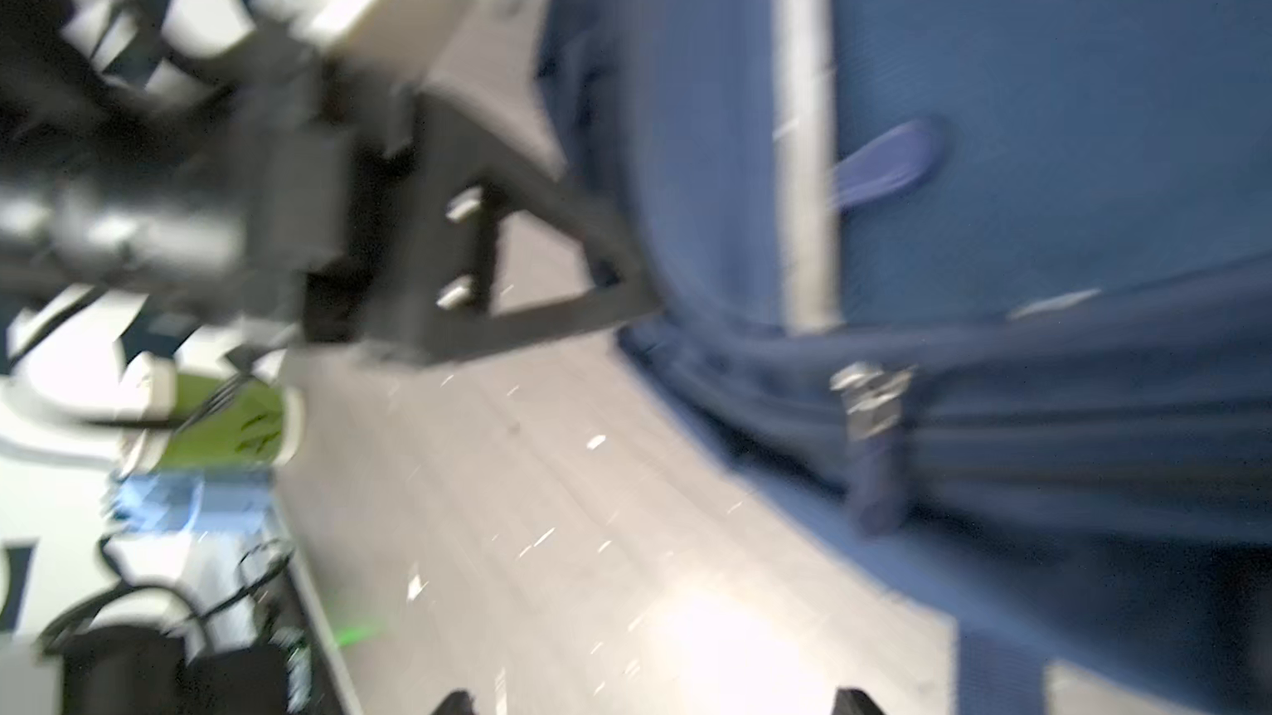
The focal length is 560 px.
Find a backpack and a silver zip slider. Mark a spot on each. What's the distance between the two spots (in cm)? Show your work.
Backpack: at (1082, 347), depth ≈ 9.8 cm
Silver zip slider: at (871, 389), depth ≈ 11.8 cm
Gap in the image plane ≈ 3.1 cm
Depth gap = 11.8 - 9.8 = 2.0 cm
Total distance = √(gap in the image plane² + depth gap²) = √(3.1² + 2.0²) = 3.7 cm
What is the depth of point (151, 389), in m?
0.424
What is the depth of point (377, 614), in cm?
40.1
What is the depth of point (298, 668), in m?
0.434
